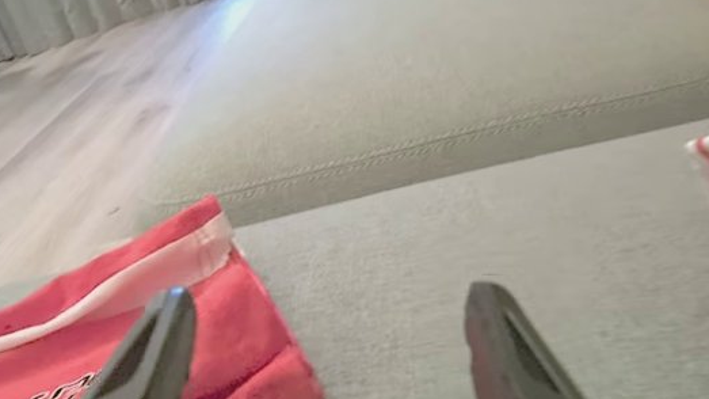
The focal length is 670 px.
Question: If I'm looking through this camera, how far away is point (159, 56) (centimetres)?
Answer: Around 267.9 centimetres

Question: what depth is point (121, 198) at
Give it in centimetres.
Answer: Around 148.6 centimetres

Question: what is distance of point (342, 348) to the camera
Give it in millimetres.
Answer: Around 248 millimetres

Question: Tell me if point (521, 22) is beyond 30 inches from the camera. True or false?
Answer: False

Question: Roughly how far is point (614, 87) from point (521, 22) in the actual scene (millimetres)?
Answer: Around 134 millimetres

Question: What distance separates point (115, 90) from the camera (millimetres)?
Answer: Around 2385 millimetres

